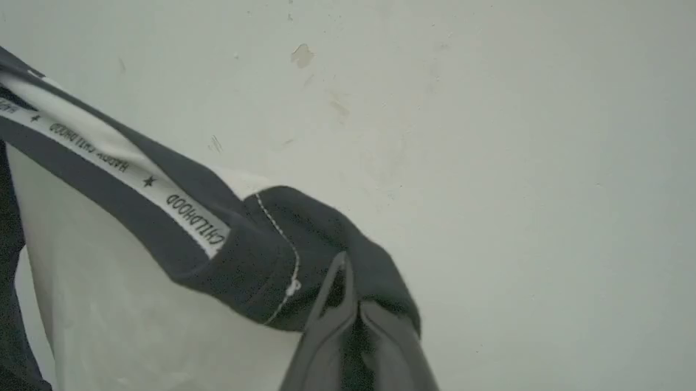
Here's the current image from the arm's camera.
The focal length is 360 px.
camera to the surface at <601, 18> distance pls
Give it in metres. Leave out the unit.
0.267
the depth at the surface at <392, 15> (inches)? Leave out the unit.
11.6
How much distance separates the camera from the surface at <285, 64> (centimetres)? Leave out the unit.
33.7
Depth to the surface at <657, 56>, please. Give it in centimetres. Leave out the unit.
26.0
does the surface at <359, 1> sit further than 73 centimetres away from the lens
No
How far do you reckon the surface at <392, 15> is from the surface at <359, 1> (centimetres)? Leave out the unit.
3.0
